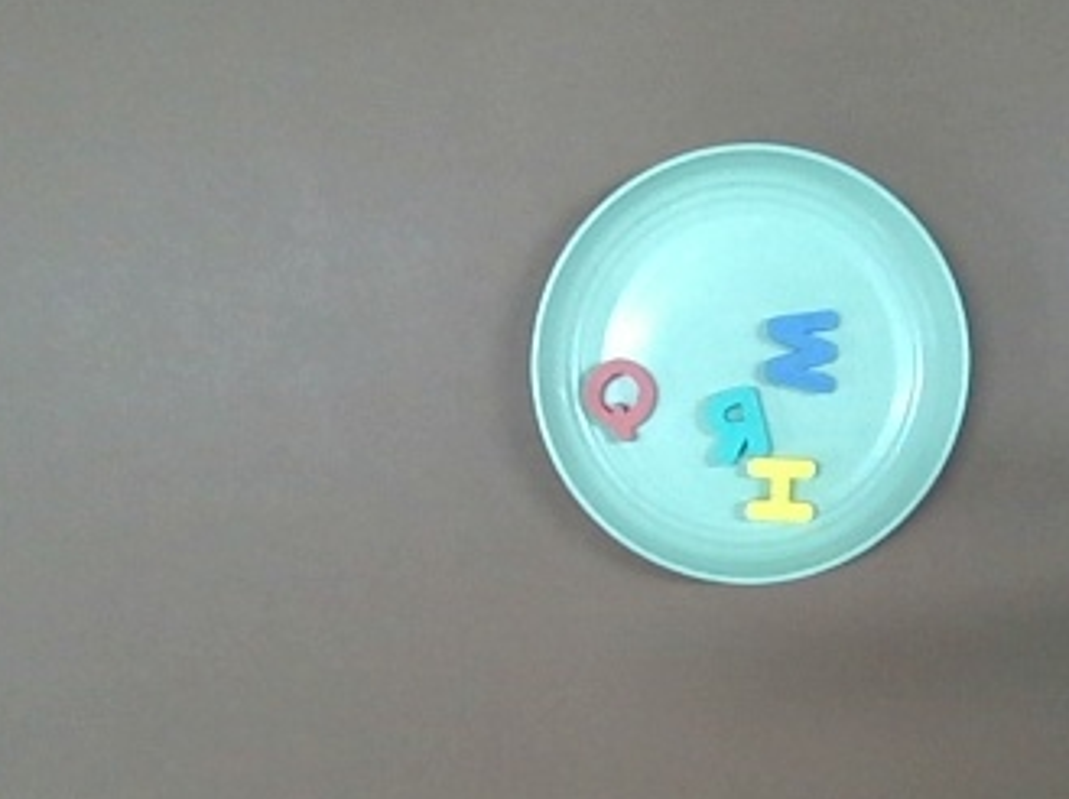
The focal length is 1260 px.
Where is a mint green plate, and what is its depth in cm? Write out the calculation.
Location: (654, 355)
Opposite edges: (557, 460), (944, 266)
Span in the image = √((944 − 557)² + (460 − 266)²) = 433 px
Real span ≈ 19.7 cm
Depth = focal length × real span / span in the image = 1260 × 19.7 / 433 = 57.3 cm
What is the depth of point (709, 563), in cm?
59.2
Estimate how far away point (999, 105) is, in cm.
58.4
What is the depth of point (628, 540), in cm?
58.6
